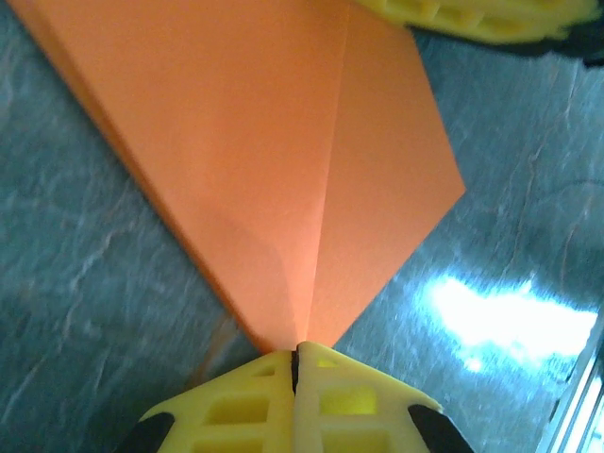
Estimate the real-world distance between the surface at (545, 413) and the paper located at (283, 142). Answer in centimetres. No need to be exact.
Answer: 22 cm.
Between the paper located at (283, 142) and the surface at (25, 370), which is nearer the lens?
Answer: The surface at (25, 370).
Give me the depth of the surface at (165, 288). Answer in centimetres. No need to be exact.
Answer: 8 cm.
